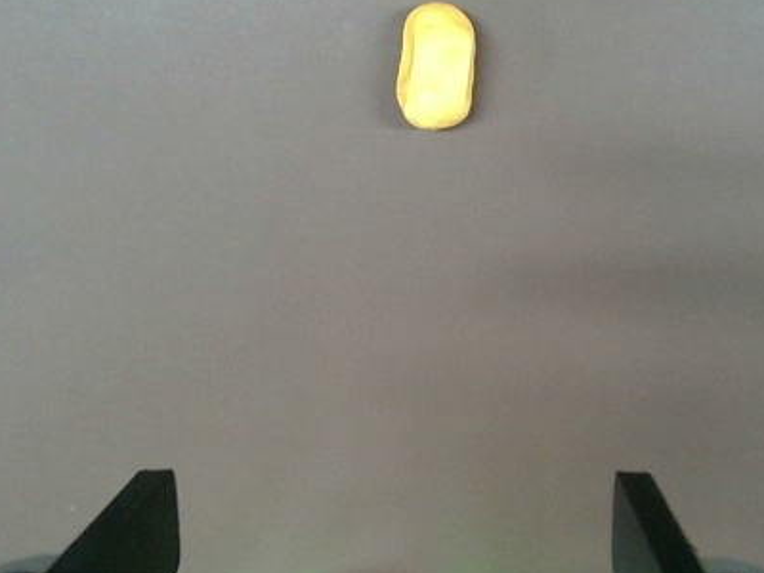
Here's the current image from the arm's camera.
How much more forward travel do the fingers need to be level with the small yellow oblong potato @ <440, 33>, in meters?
0.387 m

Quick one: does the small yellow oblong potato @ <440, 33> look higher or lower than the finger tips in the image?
higher

